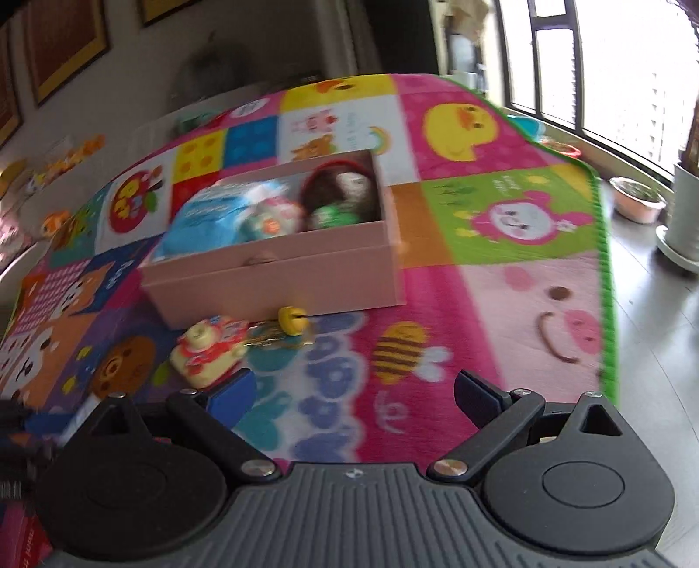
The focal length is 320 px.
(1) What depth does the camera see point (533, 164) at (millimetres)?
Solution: 383
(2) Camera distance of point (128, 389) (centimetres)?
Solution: 20.4
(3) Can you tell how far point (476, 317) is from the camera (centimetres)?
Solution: 21.1
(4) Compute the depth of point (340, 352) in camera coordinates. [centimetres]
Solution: 20.7
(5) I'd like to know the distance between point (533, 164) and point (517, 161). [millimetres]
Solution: 24
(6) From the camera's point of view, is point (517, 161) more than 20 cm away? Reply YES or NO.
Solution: YES
